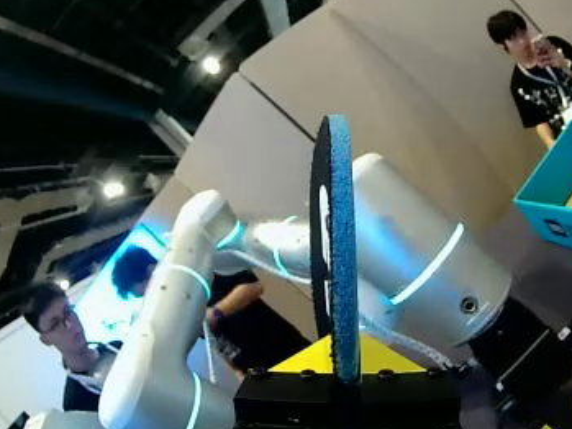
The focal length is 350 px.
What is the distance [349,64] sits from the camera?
1.674 metres

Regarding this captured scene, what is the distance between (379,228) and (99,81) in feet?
19.653

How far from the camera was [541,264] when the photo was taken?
0.620 m

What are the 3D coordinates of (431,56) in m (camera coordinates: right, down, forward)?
(0.769, -0.878, 1.628)

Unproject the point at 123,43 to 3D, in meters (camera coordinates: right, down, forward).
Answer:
(-2.673, -2.610, 4.534)

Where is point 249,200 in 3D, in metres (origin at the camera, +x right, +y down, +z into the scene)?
(-0.200, -0.076, 1.898)

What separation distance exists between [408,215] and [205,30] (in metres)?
6.125

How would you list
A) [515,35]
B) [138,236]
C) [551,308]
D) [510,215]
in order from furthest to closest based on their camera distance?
[138,236] → [515,35] → [510,215] → [551,308]

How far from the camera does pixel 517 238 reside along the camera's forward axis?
0.768m

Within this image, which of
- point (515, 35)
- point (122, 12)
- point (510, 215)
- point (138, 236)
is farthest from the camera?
point (122, 12)

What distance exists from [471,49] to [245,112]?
1.276m

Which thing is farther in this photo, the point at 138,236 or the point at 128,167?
the point at 128,167

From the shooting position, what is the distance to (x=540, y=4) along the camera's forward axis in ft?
4.180

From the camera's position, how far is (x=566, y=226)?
51.6cm

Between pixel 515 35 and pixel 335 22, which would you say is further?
pixel 335 22

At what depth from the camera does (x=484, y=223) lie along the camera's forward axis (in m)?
1.704

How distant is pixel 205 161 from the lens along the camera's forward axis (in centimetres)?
189.2

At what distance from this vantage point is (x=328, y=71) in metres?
1.657

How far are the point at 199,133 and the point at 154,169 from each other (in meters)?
4.989

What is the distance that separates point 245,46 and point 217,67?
2.044 ft

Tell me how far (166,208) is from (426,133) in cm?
157.4

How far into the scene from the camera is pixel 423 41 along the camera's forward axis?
161.3 centimetres

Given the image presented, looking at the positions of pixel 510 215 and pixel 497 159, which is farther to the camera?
pixel 497 159
